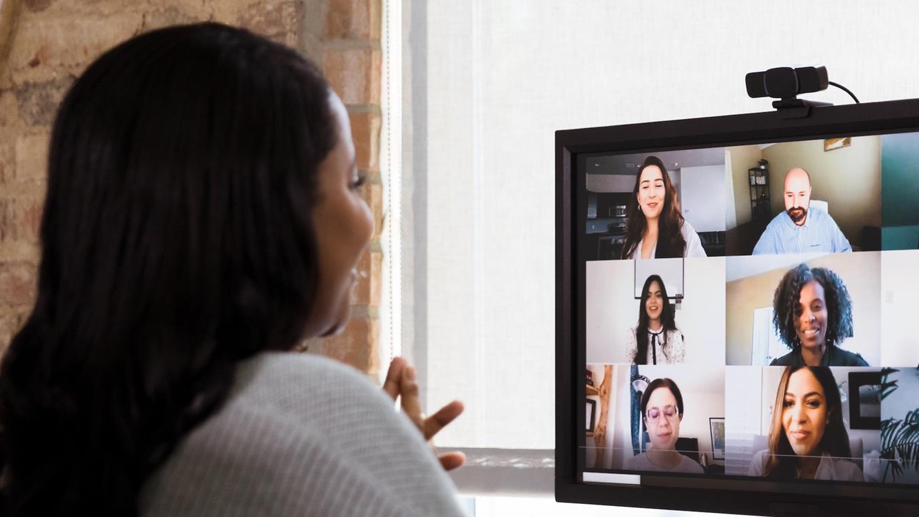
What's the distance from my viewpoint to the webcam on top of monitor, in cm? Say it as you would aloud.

one hundred ninety-four centimetres

